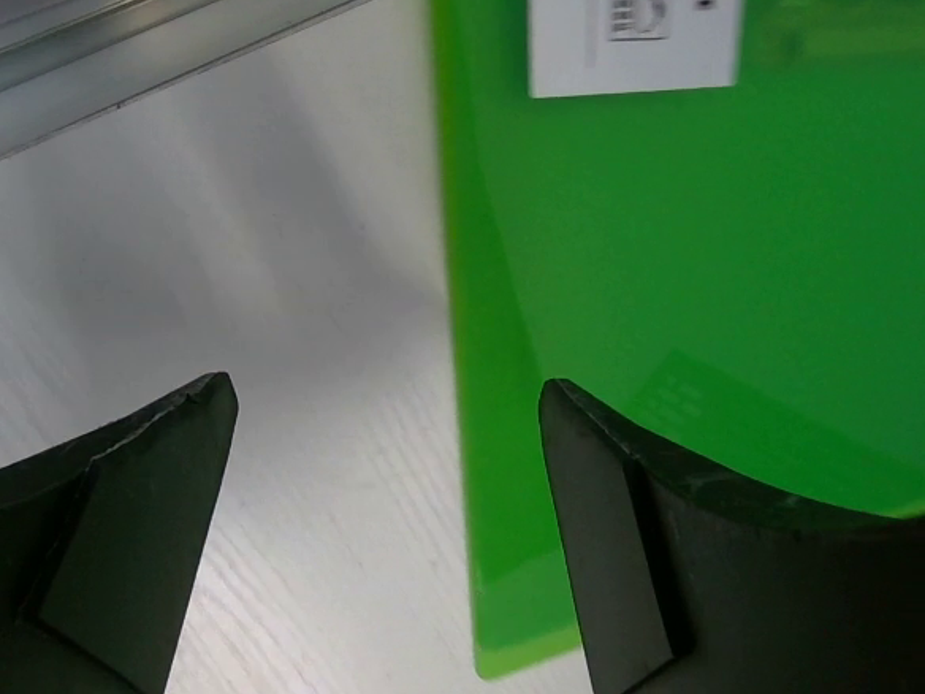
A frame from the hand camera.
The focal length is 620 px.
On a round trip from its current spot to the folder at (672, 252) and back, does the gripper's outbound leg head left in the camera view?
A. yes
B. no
B
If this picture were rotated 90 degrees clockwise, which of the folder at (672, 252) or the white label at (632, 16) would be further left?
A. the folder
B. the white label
A
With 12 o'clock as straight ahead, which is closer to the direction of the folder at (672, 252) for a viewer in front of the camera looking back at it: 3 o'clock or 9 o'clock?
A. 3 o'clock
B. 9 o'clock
B
